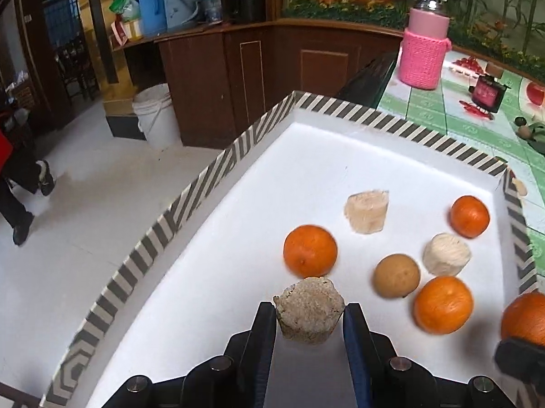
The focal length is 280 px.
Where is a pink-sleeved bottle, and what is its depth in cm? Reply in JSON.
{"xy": [426, 43], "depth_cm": 33.6}
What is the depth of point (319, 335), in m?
0.118
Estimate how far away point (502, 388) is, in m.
0.122
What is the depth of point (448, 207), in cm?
21.4
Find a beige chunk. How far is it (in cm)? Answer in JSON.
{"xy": [365, 210], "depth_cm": 17.9}
